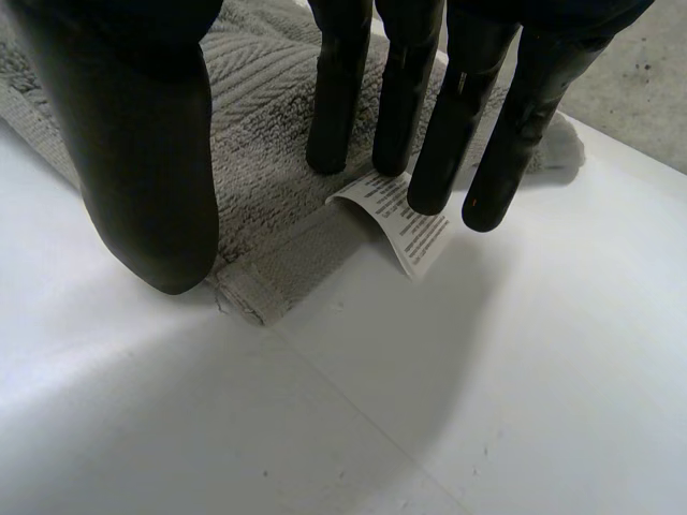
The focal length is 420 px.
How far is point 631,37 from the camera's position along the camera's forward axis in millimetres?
461

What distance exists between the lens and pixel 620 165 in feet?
1.352

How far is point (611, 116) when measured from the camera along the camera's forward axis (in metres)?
0.495

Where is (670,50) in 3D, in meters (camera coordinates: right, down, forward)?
(0.352, -0.216, 0.446)

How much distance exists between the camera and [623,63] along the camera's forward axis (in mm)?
473

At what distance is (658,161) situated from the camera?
1.571 feet

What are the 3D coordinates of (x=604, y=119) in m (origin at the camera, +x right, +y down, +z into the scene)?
(0.316, -0.160, 0.499)

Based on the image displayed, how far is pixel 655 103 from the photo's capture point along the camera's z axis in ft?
1.534

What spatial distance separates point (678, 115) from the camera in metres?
0.458

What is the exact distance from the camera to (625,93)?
48.1cm
